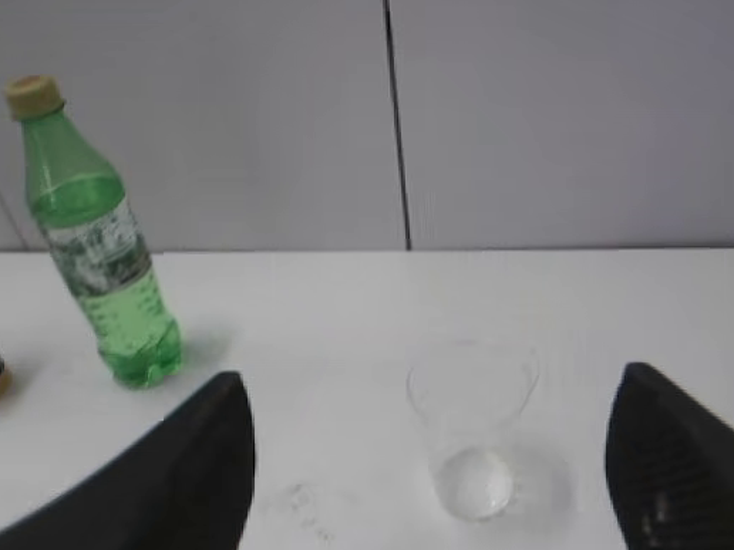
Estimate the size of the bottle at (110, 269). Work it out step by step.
Actual size ≈ 23.5 cm
Edges: (20, 80), (161, 376)
Apparent size = √((161 - 20)² + (376 - 80)²) = 328 px
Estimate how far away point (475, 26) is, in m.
0.530
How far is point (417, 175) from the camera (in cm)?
61.5
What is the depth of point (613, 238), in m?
0.641
